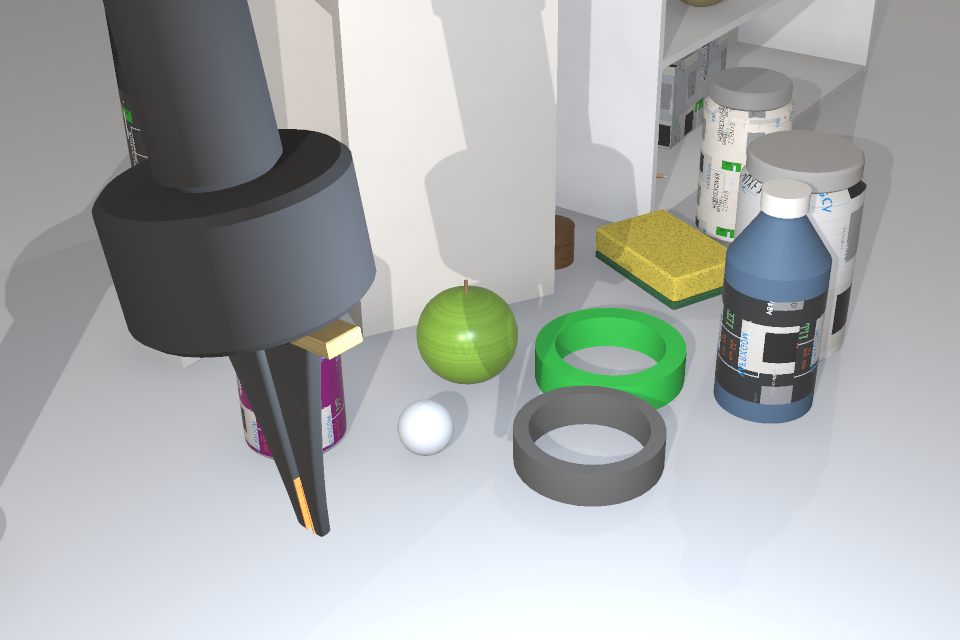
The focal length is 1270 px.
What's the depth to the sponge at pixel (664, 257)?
972 mm
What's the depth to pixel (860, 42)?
1391 mm
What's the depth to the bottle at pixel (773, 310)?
784 mm
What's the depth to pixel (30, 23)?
1611 mm
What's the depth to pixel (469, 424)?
832 mm
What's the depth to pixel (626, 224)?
1023 mm
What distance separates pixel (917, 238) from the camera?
1051 mm
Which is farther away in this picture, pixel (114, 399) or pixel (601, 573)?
Pixel (114, 399)
